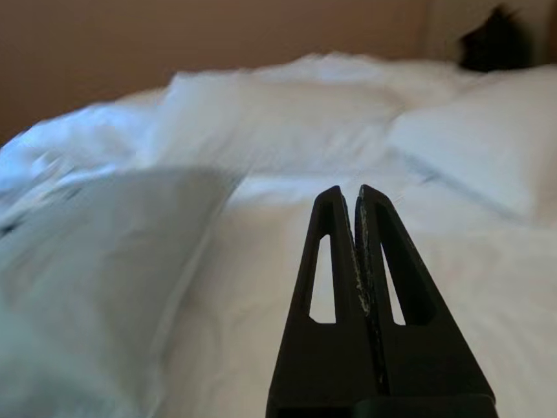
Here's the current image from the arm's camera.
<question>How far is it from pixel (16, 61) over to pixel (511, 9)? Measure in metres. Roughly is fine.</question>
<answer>2.6 meters.</answer>
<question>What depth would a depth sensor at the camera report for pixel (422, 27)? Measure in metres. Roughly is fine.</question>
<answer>2.5 meters.</answer>
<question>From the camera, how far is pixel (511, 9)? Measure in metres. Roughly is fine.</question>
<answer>2.2 meters.</answer>
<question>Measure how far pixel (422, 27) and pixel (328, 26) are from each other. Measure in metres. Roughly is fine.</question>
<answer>0.6 meters.</answer>
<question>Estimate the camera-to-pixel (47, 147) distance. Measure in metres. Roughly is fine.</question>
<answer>1.2 meters.</answer>
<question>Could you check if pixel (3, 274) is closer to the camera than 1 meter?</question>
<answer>Yes.</answer>
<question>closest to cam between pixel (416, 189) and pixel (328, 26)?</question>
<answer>Pixel (416, 189).</answer>
